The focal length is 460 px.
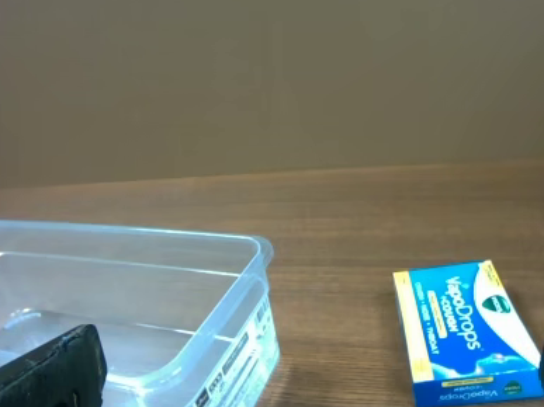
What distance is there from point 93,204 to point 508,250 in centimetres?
57.1

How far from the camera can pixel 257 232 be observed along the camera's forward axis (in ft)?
1.747

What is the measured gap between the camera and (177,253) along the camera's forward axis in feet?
1.197

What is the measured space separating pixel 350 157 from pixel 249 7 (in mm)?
235

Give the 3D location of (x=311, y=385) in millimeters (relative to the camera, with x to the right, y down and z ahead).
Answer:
(29, 127, 324)

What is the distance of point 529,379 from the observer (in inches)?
10.31

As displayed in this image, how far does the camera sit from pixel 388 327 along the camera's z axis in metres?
0.353

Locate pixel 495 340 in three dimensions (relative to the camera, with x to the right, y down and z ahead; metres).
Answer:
(0.145, 0.089, 0.282)

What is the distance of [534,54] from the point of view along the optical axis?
1.595ft

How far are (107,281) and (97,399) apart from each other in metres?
0.341

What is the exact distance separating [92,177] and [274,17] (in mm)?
414

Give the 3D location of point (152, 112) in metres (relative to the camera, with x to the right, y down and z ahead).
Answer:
(-0.170, -0.132, 0.683)

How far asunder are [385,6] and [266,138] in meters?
0.240

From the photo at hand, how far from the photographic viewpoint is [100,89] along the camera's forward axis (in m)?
0.688

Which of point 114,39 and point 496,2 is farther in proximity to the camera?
point 114,39

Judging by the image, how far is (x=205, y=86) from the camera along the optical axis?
635mm

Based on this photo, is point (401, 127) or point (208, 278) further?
point (401, 127)

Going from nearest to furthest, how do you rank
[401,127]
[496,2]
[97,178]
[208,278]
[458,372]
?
[458,372], [208,278], [496,2], [401,127], [97,178]

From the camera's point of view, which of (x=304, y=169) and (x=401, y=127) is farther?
(x=304, y=169)

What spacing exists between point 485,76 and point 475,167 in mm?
116

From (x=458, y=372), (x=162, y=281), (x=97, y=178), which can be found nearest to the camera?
(x=458, y=372)

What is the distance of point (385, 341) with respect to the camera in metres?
0.341

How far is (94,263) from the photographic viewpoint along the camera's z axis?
0.419 m
